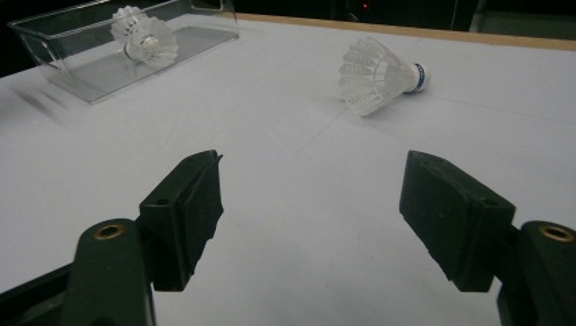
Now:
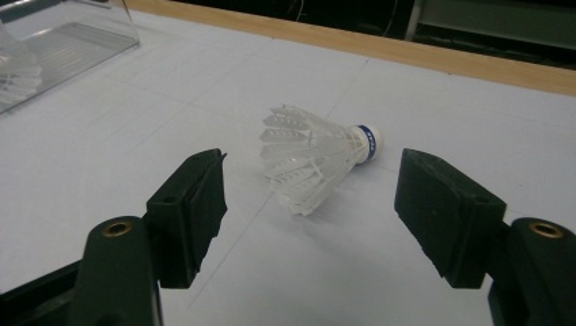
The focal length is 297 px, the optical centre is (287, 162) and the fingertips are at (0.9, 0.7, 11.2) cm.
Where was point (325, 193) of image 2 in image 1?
[384, 108]
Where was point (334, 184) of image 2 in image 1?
[391, 102]
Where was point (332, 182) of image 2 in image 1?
[388, 101]
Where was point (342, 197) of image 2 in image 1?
[398, 110]
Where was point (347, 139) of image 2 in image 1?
[403, 71]
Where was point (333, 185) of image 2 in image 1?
[390, 103]
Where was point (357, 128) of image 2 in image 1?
[413, 65]
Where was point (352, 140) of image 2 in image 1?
[407, 73]
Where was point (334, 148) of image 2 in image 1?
[393, 79]
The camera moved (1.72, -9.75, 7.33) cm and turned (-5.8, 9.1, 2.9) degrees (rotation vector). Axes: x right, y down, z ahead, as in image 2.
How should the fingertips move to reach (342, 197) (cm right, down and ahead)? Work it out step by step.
In image 1: (398, 110)
Lens distortion: small
With the camera's turn undone = (398, 110) rotated by (5.8, -9.1, -2.9) degrees = (345, 77)
Parallax in y = 77 - 197 = -120 px
Pixels from centre = 77 - 162 = -85 px
Depth = (focal length × move down - pixels from centre × move ahead) / parallax = (297 × (-9.75) - (-85) × 7.33) / (-120) = (-2895.75 - (-623.05)) / (-120) = -2272.7 / (-120) = 18.9 cm
Right of the camera = (x - centre x) × depth / focal length = (342 - 287) × 18.9 / 297 = 3.5 cm
Down from the camera = (y - centre y) × depth / focal length = (197 - 162) × 18.9 / 297 = 2.2 cm
Offset = (right, down, depth) - fingertips = (3.5, 2.2, 18.9) - (0.9, 0.7, 11.2) = (2.6, 1.5, 7.7) cm
Would closing now pinch that exact spot? no
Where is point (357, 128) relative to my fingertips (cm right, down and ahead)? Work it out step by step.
In image 1: (413, 65)
Lens distortion: small
With the camera's turn undone = (413, 65) rotated by (5.8, -9.1, -2.9) degrees = (359, 31)
Parallax in y = 31 - 128 = -97 px
Pixels from centre = 31 - 162 = -131 px
Depth = (focal length × move down - pixels from centre × move ahead) / parallax = (297 × (-9.75) - (-131) × 7.33) / (-97) = (-2895.75 - (-960.23)) / (-97) = -1935.52 / (-97) = 20.0 cm
Right of the camera = (x - centre x) × depth / focal length = (357 - 287) × 20.0 / 297 = 4.7 cm
Down from the camera = (y - centre y) × depth / focal length = (128 - 162) × 20.0 / 297 = -2.3 cm
Offset = (right, down, depth) - fingertips = (4.7, -2.3, 20.0) - (0.9, 0.7, 11.2) = (3.8, -3.0, 8.8) cm
Would closing now pinch that exact spot? no
